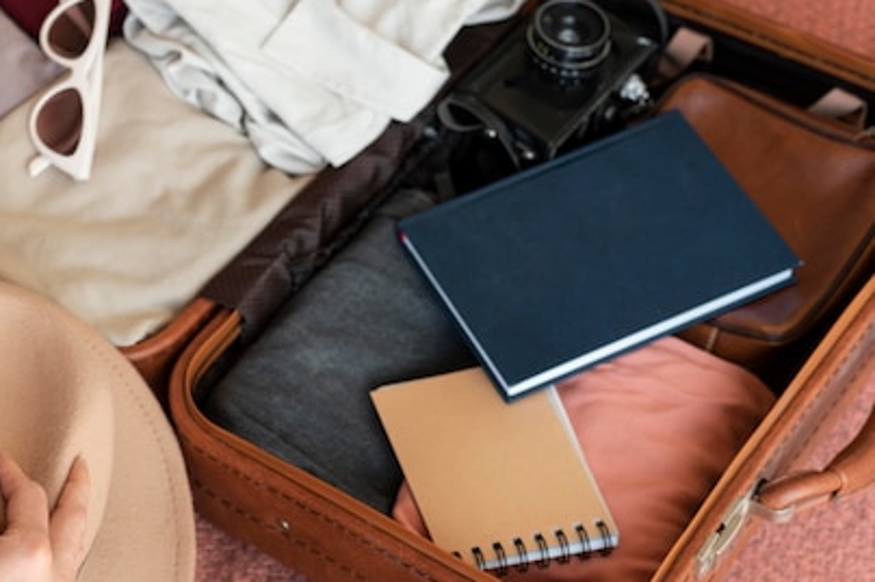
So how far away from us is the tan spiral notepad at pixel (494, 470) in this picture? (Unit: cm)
About 149.1 centimetres.
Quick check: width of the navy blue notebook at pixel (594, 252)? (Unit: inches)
About 5.9 inches.
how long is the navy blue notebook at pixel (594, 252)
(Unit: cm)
About 24.2 centimetres.
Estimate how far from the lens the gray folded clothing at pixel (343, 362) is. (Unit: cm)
About 154.7 centimetres.
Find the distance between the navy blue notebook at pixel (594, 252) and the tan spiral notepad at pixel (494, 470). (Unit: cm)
About 18.8 centimetres.
